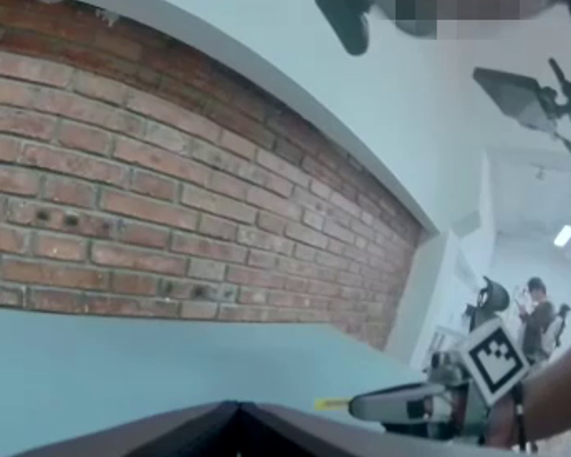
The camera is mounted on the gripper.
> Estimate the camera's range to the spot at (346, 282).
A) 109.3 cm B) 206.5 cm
A
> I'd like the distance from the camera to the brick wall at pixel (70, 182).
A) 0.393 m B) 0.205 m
A
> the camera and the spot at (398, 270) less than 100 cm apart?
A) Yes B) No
B
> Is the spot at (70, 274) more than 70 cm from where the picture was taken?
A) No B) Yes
A
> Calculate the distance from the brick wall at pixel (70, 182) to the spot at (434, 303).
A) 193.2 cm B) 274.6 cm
A
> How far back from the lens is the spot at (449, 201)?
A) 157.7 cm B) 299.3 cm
A
